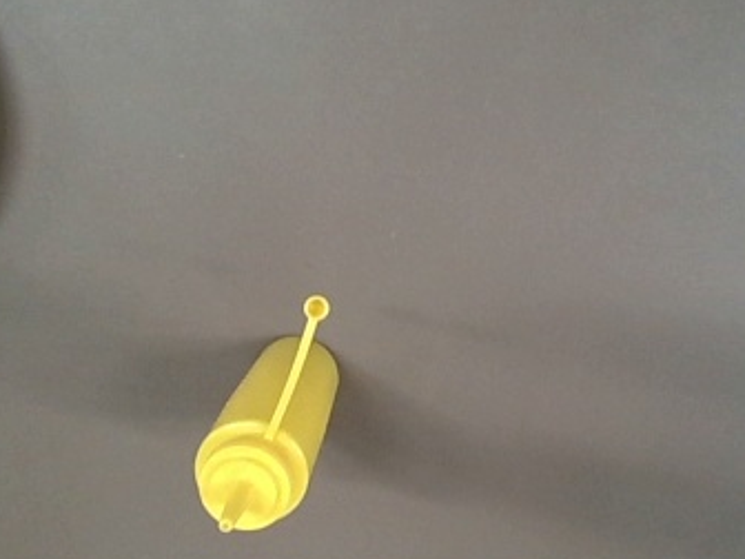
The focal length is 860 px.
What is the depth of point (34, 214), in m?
0.472
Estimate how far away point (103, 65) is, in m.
0.453
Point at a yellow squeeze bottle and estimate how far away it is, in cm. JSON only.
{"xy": [260, 451], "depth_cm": 34.1}
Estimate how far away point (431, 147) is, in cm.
46.1
